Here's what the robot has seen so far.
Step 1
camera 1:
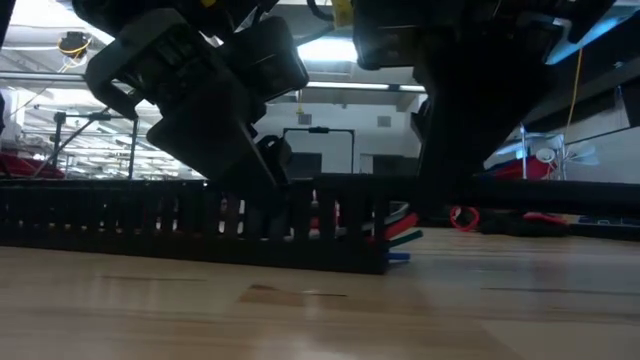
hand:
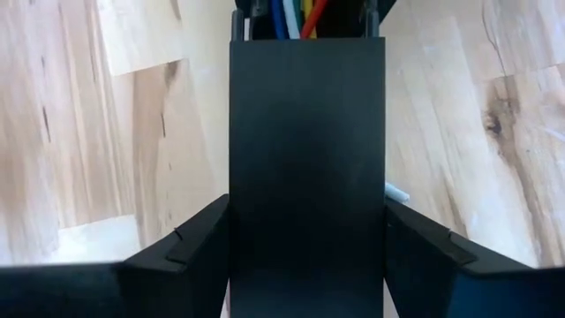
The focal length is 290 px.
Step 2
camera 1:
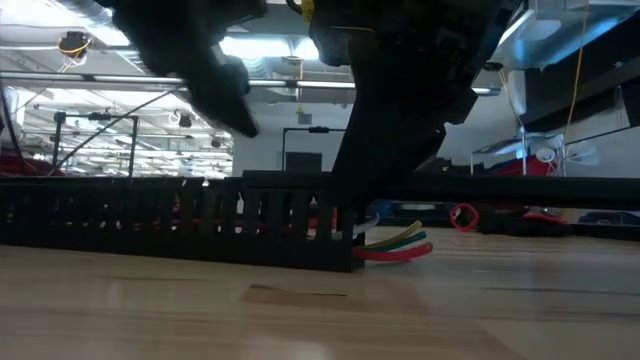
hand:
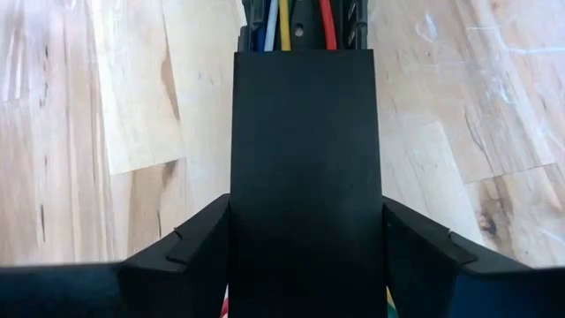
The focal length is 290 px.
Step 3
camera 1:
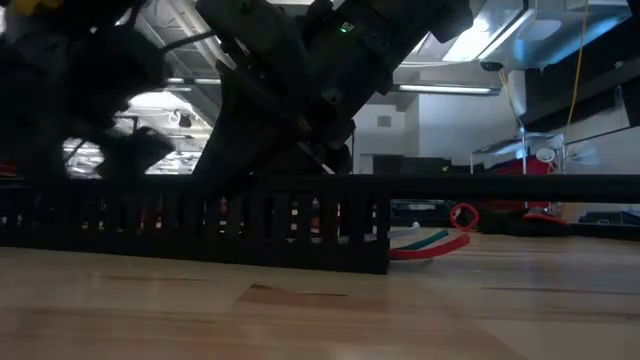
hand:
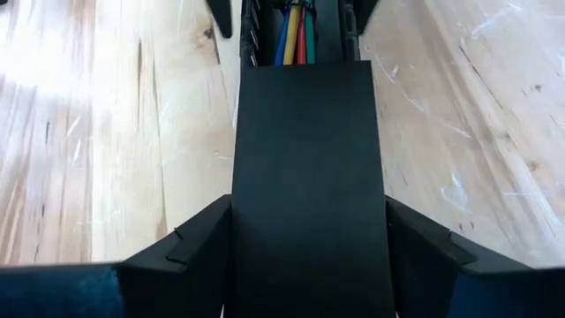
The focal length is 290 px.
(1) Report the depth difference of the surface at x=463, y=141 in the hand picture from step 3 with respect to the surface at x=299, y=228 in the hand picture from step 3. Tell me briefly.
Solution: Roughly 49 mm farther from the camera.
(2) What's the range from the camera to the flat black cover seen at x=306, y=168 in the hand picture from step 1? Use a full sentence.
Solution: The camera is 88 mm from the flat black cover seen at x=306, y=168 in the hand picture from step 1.
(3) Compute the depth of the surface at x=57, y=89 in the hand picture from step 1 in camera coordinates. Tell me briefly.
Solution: Around 152 mm.
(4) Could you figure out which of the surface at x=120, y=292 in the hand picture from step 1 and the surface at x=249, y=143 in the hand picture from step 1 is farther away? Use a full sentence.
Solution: The surface at x=249, y=143 in the hand picture from step 1 is the more distant one.
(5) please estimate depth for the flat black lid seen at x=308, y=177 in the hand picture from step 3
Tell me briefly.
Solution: Depth: 87 mm.
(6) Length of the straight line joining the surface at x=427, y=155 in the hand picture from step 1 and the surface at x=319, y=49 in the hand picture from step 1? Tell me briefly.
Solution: About 79 mm, straight-line.
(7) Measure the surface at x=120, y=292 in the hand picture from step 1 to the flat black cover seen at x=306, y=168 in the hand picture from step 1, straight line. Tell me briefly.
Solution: 62 mm or so.
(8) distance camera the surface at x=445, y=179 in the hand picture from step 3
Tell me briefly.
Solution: 127 mm or so.
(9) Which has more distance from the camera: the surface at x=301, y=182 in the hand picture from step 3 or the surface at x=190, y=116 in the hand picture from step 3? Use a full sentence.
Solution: My answer is the surface at x=190, y=116 in the hand picture from step 3.
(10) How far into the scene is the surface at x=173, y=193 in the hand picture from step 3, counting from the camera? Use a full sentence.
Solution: The surface at x=173, y=193 in the hand picture from step 3 sits about 146 mm away.
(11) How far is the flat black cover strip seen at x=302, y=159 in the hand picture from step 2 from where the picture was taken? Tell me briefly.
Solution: It's 89 mm away.
